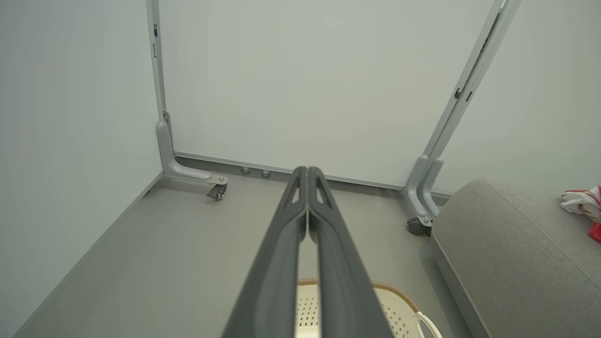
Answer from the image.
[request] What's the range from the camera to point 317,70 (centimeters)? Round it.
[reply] 72
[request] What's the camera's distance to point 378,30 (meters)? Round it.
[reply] 0.66
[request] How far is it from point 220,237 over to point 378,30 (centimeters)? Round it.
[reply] 76
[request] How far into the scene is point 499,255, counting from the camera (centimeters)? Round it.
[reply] 46
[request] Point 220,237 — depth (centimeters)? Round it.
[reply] 68
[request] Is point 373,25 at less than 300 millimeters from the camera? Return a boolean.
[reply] false
